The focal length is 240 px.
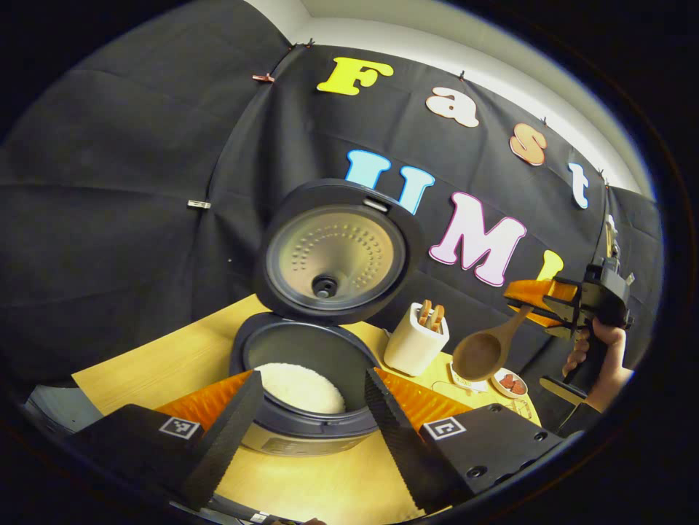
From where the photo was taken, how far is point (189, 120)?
51.4 cm

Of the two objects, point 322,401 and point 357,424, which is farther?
point 322,401

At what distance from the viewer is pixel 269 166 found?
0.827 m

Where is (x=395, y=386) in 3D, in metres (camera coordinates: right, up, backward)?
(0.029, -0.080, -0.116)

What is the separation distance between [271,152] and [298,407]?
3.159 ft

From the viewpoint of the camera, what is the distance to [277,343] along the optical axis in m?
0.348

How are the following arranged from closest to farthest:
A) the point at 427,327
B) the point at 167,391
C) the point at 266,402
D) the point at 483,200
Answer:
the point at 266,402 < the point at 167,391 < the point at 427,327 < the point at 483,200

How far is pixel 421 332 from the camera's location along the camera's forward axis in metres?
0.546

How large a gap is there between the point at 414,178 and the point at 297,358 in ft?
2.518

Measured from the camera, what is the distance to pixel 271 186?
33.03 inches

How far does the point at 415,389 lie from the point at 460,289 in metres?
0.833

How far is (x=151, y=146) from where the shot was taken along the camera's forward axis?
42.7cm

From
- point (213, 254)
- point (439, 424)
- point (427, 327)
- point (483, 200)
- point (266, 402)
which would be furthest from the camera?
point (213, 254)

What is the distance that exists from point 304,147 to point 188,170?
0.465m

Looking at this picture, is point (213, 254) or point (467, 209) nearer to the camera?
point (467, 209)

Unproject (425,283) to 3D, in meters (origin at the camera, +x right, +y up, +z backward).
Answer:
(0.292, -0.088, -0.853)

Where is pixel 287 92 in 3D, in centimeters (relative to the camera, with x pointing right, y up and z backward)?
(-23.2, 87.1, -74.7)

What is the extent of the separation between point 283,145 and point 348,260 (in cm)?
73.8

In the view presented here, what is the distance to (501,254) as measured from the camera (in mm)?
792

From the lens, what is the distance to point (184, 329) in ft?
1.328

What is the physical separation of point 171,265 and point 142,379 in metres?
0.655

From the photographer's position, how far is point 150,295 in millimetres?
643

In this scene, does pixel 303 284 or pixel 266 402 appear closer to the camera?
pixel 266 402
